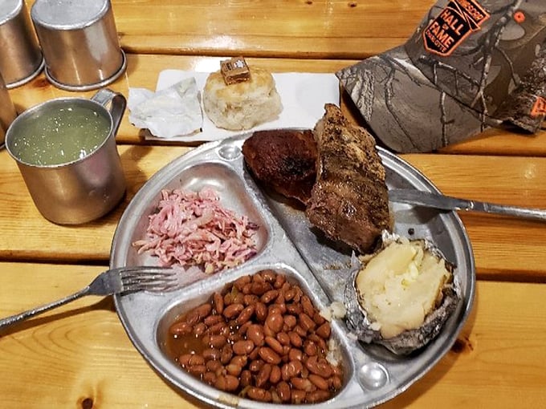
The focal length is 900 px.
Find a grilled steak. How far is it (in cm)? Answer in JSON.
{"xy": [348, 183], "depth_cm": 68.4}
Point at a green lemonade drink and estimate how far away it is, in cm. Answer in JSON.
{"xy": [60, 135], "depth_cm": 70.6}
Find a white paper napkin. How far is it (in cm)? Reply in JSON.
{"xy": [290, 92], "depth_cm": 82.8}
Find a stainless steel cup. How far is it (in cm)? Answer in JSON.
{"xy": [79, 175], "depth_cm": 67.5}
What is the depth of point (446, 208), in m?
0.703
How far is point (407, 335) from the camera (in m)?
0.612
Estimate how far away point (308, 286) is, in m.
0.674
